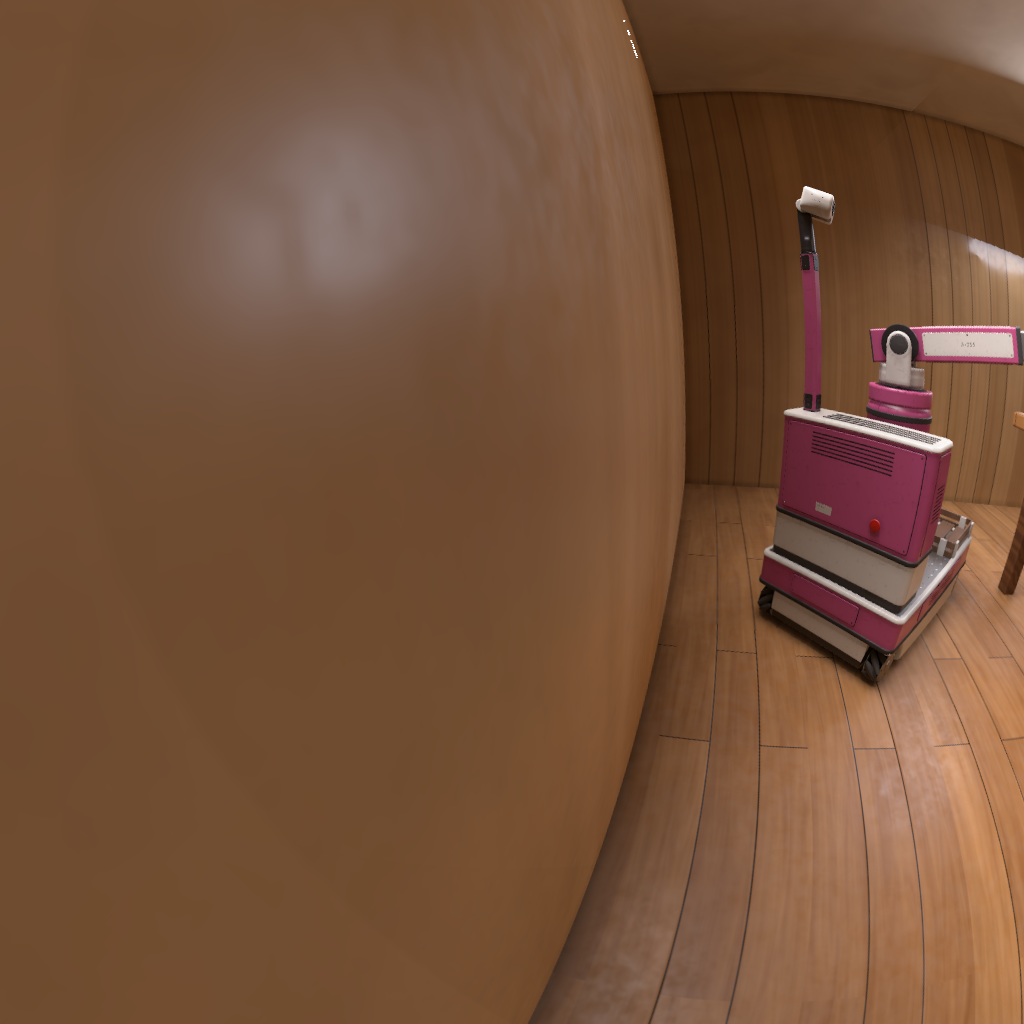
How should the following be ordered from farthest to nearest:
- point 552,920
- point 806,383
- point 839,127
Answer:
point 839,127
point 806,383
point 552,920

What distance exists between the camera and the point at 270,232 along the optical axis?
7.8cm

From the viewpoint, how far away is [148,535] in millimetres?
63

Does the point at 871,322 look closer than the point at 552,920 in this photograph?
No

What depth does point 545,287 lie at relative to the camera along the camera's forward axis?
0.239 m

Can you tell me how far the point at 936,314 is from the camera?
1.611m

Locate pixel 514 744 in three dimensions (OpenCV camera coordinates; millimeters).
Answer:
(1, 132, 236)

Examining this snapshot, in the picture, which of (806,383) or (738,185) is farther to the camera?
(738,185)

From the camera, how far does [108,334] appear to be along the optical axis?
0.051 metres

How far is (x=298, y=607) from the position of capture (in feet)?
0.322

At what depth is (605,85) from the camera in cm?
43.2

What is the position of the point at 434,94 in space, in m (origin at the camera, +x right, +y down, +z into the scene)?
(-0.030, -0.160, 0.120)

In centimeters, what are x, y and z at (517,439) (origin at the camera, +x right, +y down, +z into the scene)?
(0.3, -3.4, 21.4)

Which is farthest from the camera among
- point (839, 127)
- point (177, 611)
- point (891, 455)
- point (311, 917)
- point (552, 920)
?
point (839, 127)

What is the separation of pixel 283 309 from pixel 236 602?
0.065 m

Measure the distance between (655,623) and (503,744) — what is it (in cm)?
102.1

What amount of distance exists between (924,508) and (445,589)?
116.1 centimetres

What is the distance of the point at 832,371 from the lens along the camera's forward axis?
2044mm

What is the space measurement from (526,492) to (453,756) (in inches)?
5.13

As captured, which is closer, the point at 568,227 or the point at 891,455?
the point at 568,227

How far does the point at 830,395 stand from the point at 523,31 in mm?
2662

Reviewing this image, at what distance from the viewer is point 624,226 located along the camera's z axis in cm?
49.9

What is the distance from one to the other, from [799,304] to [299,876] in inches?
110.87
